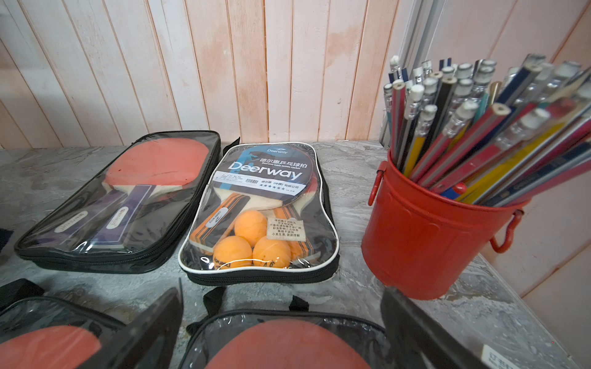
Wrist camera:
Question: I'd like the distance from the camera to the red pencil bucket seen at (428, 233).
Answer: That's 16.1 cm.

Question: Looking at this photo, what's the depth of the bag seen at (115, 228)?
Answer: It's about 24.0 cm away.

Question: How long is the orange ball seen at (271, 252) at its longest point?
Answer: close to 3.9 cm

Question: For the log: distance between the red pencil bucket seen at (428, 233) and the orange ball seen at (271, 252)?
Answer: approx 13.6 cm

